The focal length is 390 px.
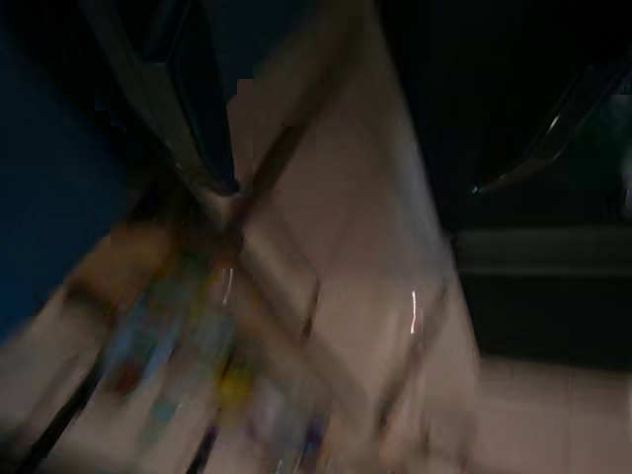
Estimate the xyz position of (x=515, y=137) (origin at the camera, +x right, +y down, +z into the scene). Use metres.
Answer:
(0.043, -0.023, 0.085)

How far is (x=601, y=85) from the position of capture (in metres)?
0.067

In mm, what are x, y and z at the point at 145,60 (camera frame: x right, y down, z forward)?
(-29, -30, 65)

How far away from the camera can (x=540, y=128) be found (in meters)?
0.078

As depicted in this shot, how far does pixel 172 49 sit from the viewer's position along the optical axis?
65mm

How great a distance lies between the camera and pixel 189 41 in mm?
68

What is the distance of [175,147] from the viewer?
8.0cm

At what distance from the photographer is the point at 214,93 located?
0.081m

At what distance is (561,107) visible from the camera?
73 millimetres

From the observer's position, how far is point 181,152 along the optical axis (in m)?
0.082

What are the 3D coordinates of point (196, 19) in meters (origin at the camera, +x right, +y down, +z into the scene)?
(-0.021, -0.038, 0.067)

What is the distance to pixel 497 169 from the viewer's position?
93 millimetres
